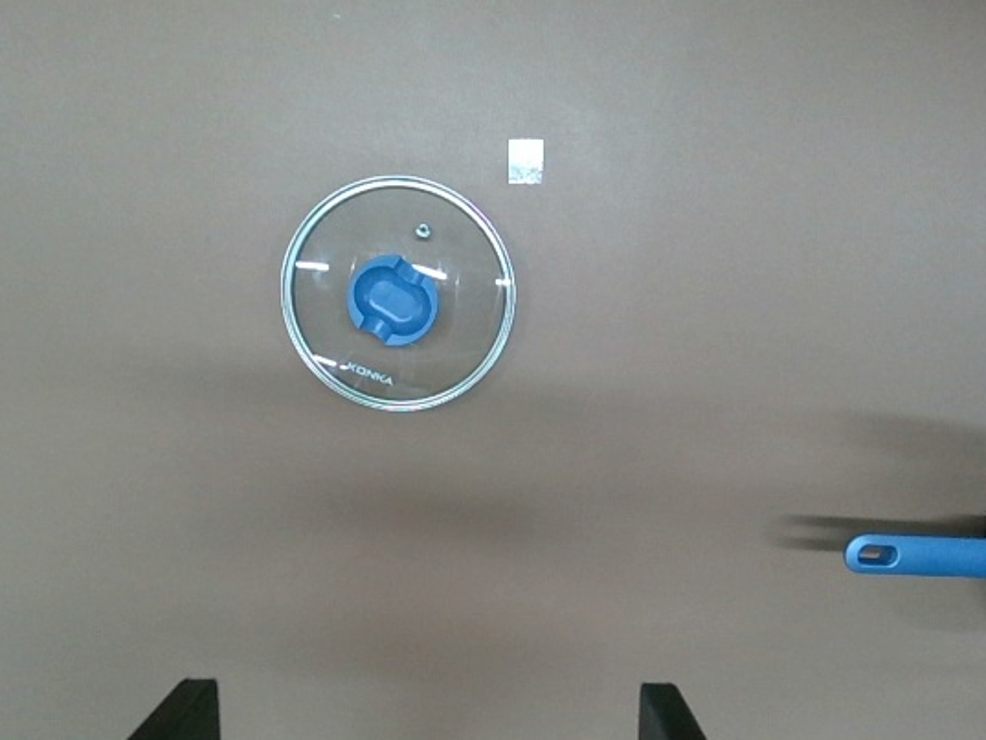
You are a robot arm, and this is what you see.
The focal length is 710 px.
Input: Can you estimate how wide the blue knob at (392, 300) actually is?
(1) 0.09 m (2) 0.06 m
Output: 2
Input: What's the camera's distance to the small white tag?
(1) 0.51 m (2) 0.35 m
Output: 1
Input: How much is the distance from the blue knob at (392, 300) to the small white tag at (527, 153)?
(1) 0.15 m (2) 0.21 m
Output: 1
